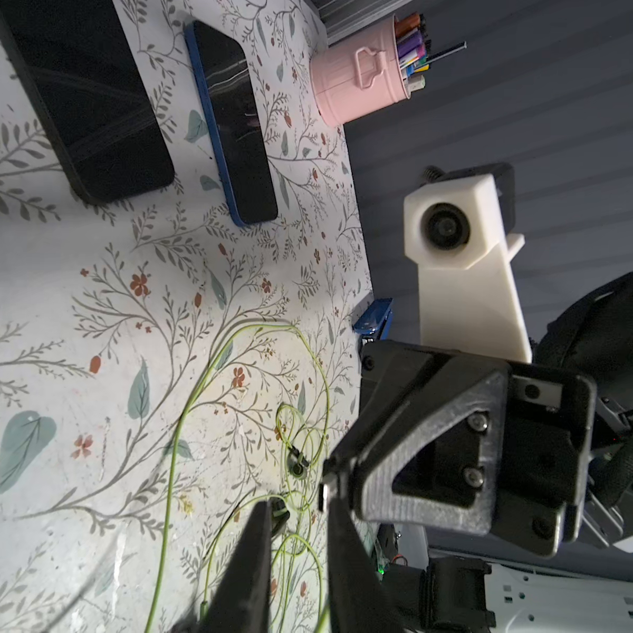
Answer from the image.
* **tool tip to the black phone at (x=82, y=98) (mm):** 216
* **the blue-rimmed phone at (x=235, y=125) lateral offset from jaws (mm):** left: 52
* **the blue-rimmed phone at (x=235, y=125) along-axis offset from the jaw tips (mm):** 276
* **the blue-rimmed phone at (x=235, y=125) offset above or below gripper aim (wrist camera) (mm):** up: 88
